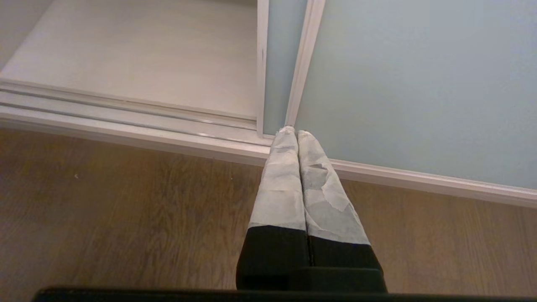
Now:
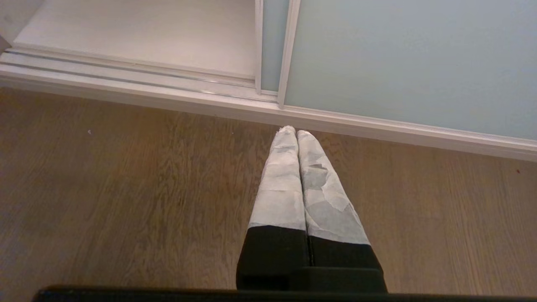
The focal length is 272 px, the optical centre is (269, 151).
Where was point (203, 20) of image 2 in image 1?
[202, 52]
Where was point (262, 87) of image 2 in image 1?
[265, 129]
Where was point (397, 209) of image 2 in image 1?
[410, 266]
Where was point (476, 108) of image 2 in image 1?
[501, 165]
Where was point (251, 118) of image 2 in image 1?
[252, 162]
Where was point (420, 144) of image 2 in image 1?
[434, 192]
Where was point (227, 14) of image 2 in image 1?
[227, 45]
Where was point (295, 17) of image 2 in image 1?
[303, 79]
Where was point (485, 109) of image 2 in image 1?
[511, 166]
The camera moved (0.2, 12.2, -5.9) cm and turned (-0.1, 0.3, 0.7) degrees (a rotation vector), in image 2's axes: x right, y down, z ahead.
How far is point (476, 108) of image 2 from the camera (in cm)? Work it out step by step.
Match in image 1: (501, 165)
Lens distortion: small
With the camera's turn undone = (501, 165) rotated by (0.1, -0.3, -0.7) degrees = (499, 162)
Shift in y = 162 − 108 = 54 px
Pixels from centre = 162 − 151 = 11 px
Depth = (focal length × move down − pixels from centre × move ahead) ÷ shift = (272 × 12.2 − 11 × (-5.9)) ÷ 54 = (3318.4 − (-64.9)) ÷ 54 = 3383.3 ÷ 54 = 62.7 cm
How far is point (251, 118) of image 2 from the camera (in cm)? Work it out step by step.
Match in image 1: (252, 162)
Lens distortion: small
With the camera's turn undone = (252, 162) rotated by (0.1, -0.3, -0.7) degrees = (251, 162)
Shift in y = 162 − 118 = 44 px
Pixels from centre = 162 − 151 = 11 px
Depth = (focal length × move down − pixels from centre × move ahead) ÷ shift = (272 × 12.2 − 11 × (-5.9)) ÷ 44 = (3318.4 − (-64.9)) ÷ 44 = 3383.3 ÷ 44 = 76.9 cm
